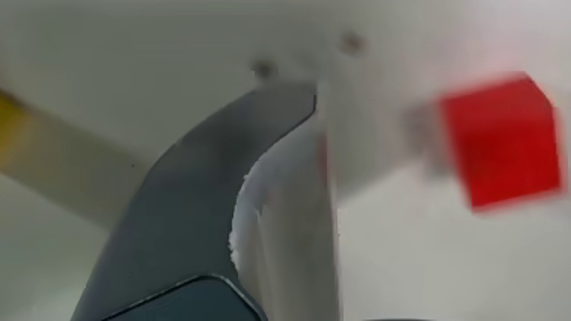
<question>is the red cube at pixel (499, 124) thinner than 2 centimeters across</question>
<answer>nope</answer>
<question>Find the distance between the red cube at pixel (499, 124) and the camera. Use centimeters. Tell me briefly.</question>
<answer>The camera sees the red cube at pixel (499, 124) at a depth of 24 centimeters.</answer>
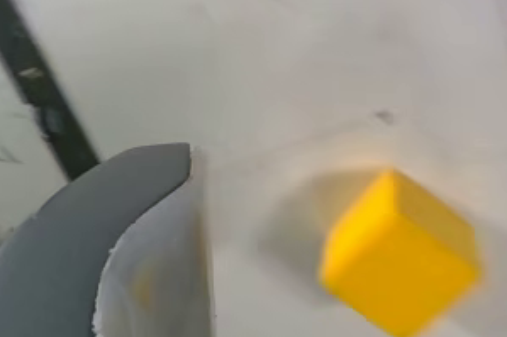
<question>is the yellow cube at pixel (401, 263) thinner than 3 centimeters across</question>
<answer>nope</answer>
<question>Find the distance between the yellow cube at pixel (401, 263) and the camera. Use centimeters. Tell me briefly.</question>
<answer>The camera sees the yellow cube at pixel (401, 263) at a depth of 23 centimeters.</answer>
